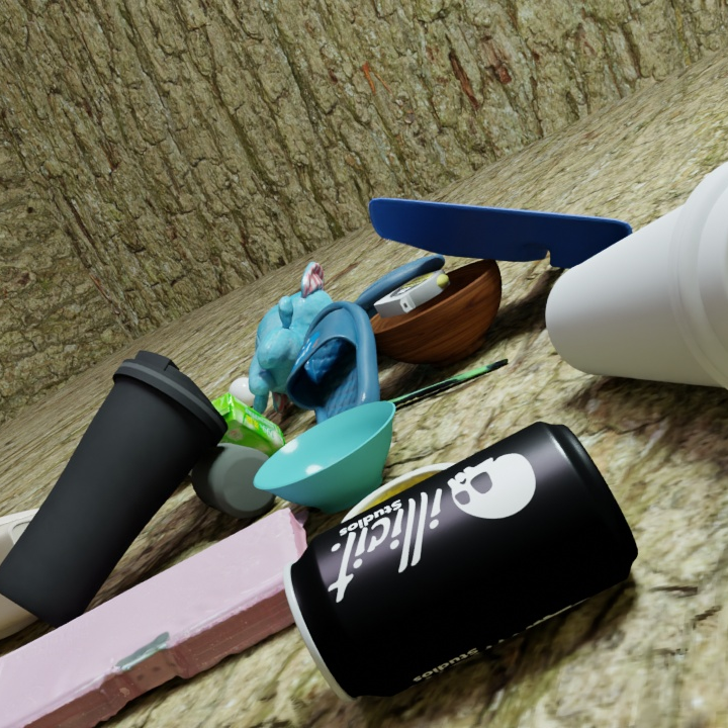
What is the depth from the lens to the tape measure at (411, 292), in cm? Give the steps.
Opposite edges: (377, 313), (449, 278)
Actual size across the view ≈ 7.7 cm
Size in the image = √((449 - 377)² + (313 - 278)²) = 80 px
Focal length ≈ 930 px
Depth = focal length × actual size / size in the image = 930 × 7.7 / 80 = 89.5 cm
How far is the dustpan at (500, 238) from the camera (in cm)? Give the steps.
Opposite edges: (369, 210), (628, 235)
Actual size across the view ≈ 26.4 cm
Size in the image = √((628 - 369)² + (235 - 210)²) = 260 px
Depth = focal length × actual size / size in the image = 930 × 26.4 / 260 = 94.4 cm
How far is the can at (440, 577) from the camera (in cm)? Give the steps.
Opposite edges: (304, 639), (608, 485)
Actual size across the view ≈ 15.7 cm
Size in the image = √((608 - 304)² + (639 - 485)²) = 341 px
Depth = focal length × actual size / size in the image = 930 × 15.7 / 341 = 42.8 cm
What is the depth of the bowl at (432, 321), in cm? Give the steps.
Opposite edges: (378, 351), (501, 278)
Actual size across the view ≈ 14.1 cm
Size in the image = √((501 - 378)² + (351 - 278)²) = 143 px
Depth = focal length × actual size / size in the image = 930 × 14.1 / 143 = 91.7 cm
